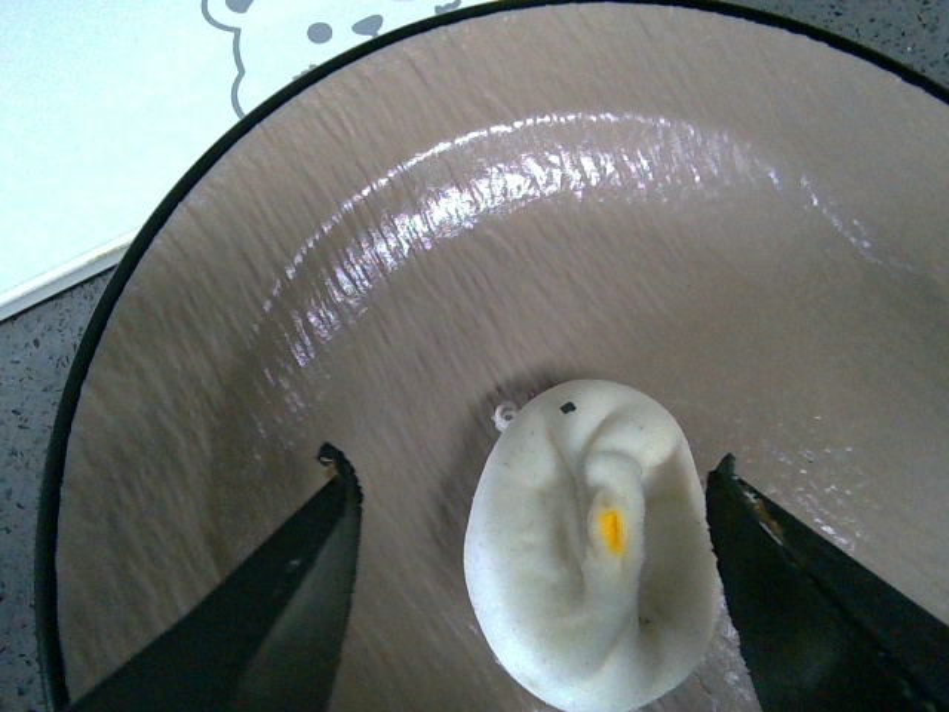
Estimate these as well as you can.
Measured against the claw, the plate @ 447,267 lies left.
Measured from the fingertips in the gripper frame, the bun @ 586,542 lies 1.1 centimetres to the right, 0.8 centimetres down and 0.5 centimetres back.
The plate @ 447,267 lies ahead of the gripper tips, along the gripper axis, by 6.0 centimetres.
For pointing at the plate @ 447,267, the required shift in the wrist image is up.
